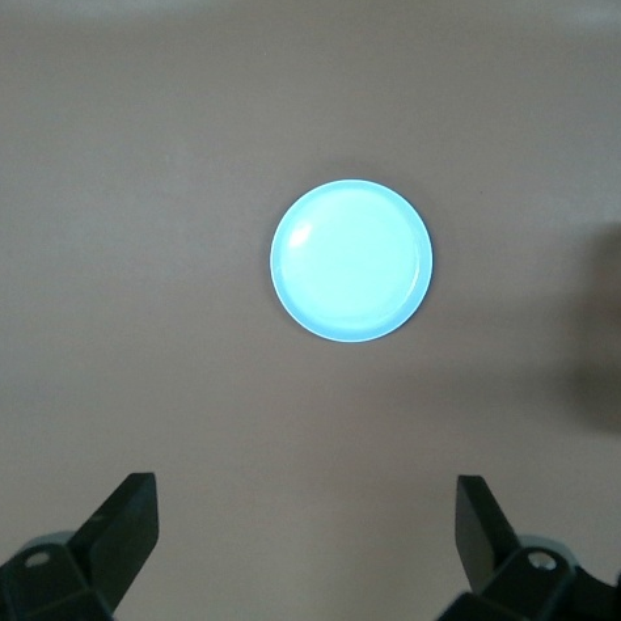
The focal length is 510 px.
Query: lateral delta fingertips to the light blue plate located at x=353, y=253
Answer in centimeters. Return JSON. Positive means right.
Result: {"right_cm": 3}
Query: How far does the hand need to go straight ahead to be even with the light blue plate in centimeters? Return JSON.
Result: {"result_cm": 44}
